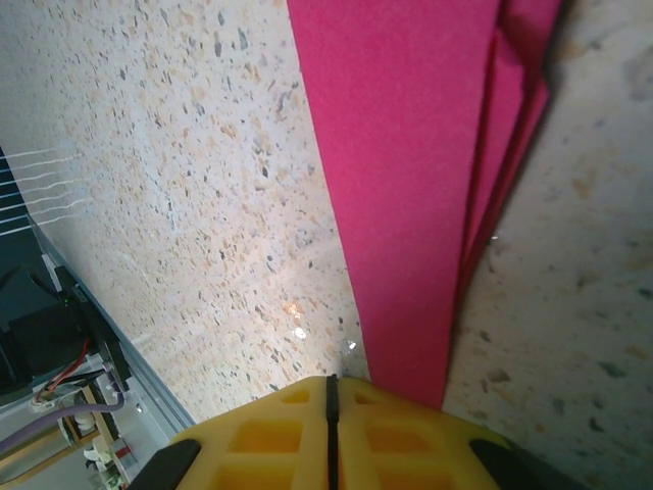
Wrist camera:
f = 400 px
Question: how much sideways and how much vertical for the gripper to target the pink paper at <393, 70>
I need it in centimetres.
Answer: right by 0.7 and up by 7.0

